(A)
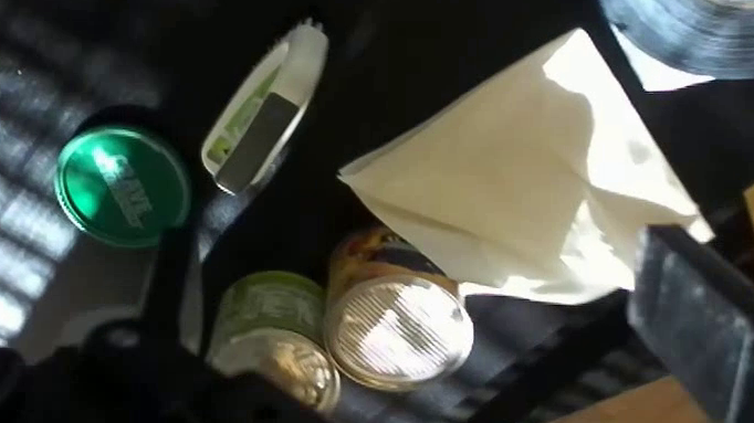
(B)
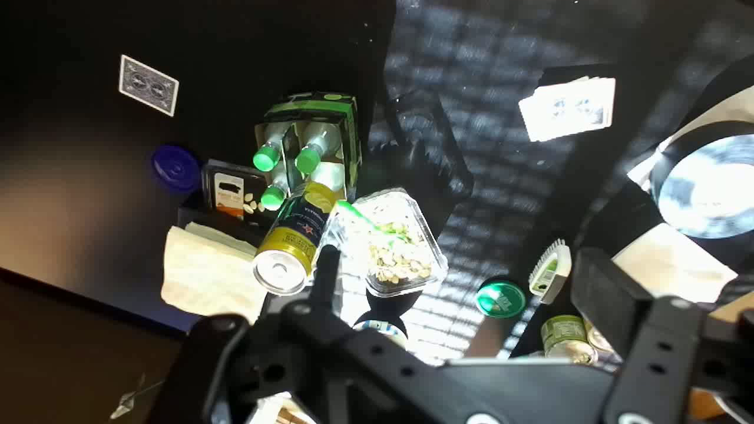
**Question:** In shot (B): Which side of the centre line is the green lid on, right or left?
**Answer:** right

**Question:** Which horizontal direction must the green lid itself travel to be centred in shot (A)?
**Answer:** right

